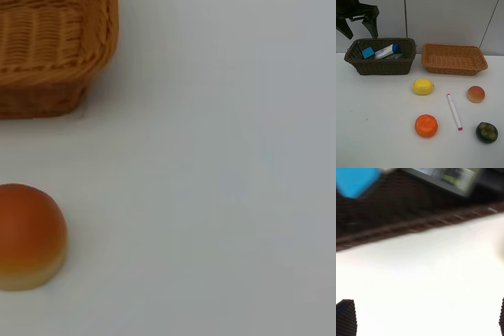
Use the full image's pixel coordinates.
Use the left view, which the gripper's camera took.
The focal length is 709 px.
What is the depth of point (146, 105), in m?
0.546
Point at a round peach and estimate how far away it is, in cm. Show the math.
Position in the image: (14, 237)
Endpoints: (15, 185), (15, 289)
Span in pixels = 289 - 185 = 104 px
True span: about 6.4 cm
Depth = focal length * true span / span in pixels = 709 * 6.4 / 104 = 43.6 cm
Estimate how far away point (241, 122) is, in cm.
52.6
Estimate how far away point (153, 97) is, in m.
0.552
